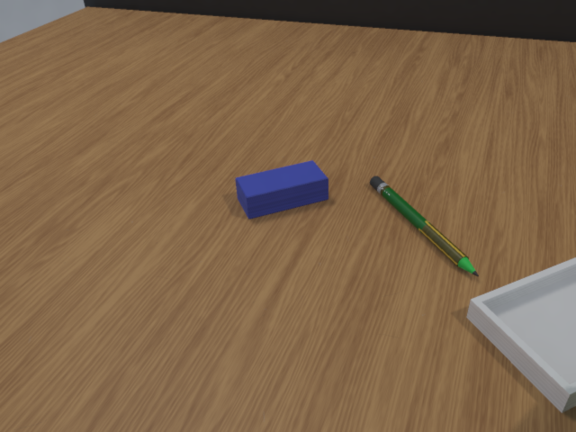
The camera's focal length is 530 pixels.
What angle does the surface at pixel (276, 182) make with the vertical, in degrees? 90°
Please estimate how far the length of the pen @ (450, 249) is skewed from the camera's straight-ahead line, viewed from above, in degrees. 22°
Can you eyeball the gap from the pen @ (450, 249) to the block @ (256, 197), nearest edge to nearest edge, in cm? 4.2 cm
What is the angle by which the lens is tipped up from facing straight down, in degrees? 54°
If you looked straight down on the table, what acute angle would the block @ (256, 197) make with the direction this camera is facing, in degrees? 71°
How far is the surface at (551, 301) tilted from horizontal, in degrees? 0°
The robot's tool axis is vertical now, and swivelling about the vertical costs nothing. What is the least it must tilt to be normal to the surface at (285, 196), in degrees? 90°
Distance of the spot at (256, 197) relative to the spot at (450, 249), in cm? 15.8 cm
